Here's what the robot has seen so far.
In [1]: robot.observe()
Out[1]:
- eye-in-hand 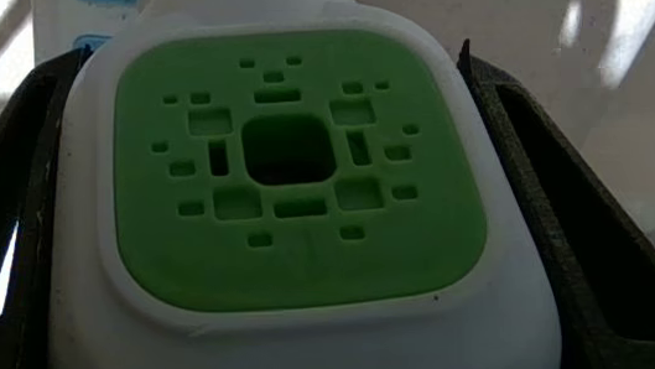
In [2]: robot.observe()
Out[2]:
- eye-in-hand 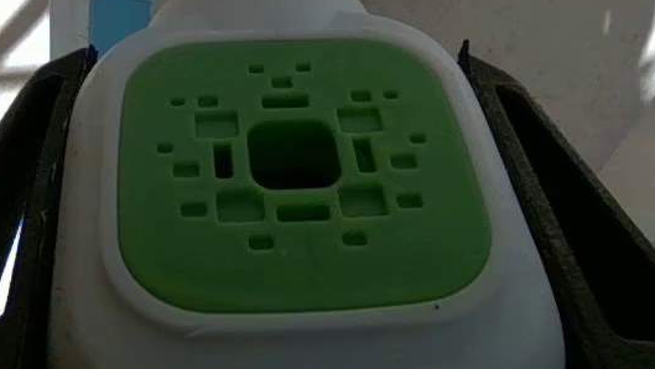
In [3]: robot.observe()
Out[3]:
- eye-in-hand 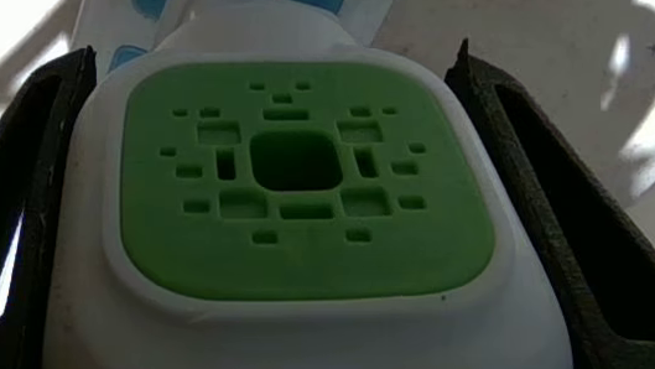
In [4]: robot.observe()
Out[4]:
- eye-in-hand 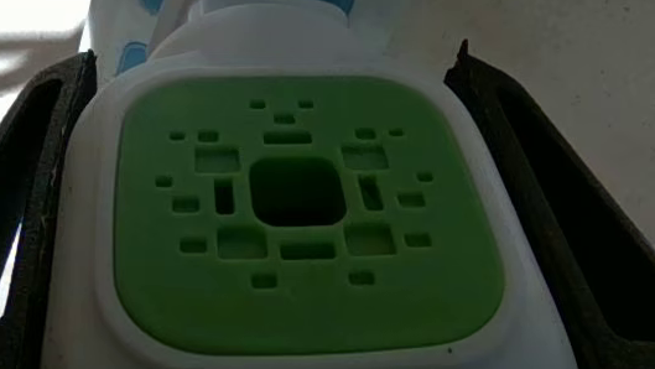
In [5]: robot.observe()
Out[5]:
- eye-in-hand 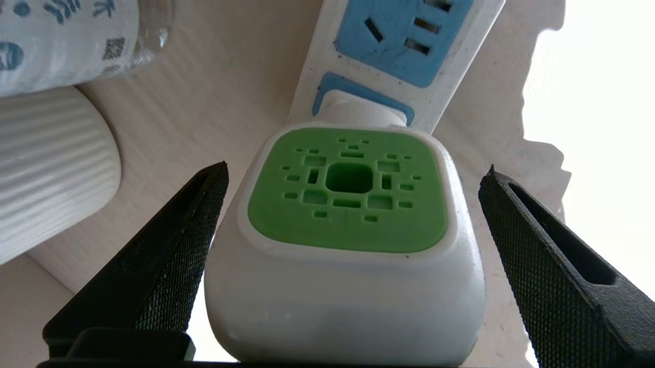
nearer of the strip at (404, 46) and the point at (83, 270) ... The strip at (404, 46).
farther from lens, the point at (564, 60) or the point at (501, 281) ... The point at (501, 281).
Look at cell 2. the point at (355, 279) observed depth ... 8 cm.
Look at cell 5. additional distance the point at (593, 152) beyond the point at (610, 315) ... 5 cm.
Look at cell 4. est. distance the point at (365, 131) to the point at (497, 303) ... 2 cm.
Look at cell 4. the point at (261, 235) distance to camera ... 8 cm.
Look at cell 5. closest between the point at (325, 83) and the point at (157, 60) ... The point at (325, 83).
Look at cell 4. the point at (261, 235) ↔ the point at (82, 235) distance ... 2 cm.
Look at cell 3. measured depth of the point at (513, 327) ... 8 cm.
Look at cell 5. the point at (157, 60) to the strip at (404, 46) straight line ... 11 cm.
